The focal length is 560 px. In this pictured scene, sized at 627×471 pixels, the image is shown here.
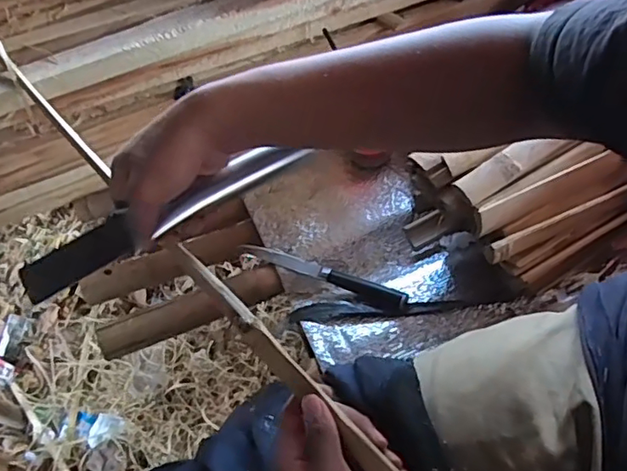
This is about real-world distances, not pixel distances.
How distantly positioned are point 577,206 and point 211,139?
388 mm

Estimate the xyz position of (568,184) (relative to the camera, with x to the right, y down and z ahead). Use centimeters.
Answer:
(26.1, -5.2, 57.4)

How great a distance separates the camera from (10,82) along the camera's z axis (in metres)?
0.648

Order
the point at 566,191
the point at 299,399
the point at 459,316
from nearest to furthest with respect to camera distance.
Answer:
1. the point at 299,399
2. the point at 566,191
3. the point at 459,316

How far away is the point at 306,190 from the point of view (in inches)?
29.78

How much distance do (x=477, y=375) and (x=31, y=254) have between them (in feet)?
4.061

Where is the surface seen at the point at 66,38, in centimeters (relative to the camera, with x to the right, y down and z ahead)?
(-30.9, -24.6, 70.1)

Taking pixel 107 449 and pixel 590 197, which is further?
pixel 107 449

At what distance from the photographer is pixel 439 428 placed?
419mm

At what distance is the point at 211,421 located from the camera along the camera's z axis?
1.062 m

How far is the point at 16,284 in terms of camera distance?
4.383ft

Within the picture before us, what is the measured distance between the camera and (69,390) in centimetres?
116.1

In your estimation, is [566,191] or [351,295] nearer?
[566,191]

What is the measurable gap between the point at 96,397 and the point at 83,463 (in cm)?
12.5

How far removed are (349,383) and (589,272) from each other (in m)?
0.358

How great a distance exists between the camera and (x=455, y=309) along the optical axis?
0.641 meters

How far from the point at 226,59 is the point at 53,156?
0.260 meters

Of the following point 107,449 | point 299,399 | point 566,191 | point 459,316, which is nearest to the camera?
point 299,399

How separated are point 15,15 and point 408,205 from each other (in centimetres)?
57.4

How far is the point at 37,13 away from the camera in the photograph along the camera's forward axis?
2.446 feet

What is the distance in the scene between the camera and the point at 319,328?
644 mm

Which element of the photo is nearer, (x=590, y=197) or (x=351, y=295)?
(x=590, y=197)

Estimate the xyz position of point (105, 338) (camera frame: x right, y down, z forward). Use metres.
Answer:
(-0.246, 0.122, 0.664)
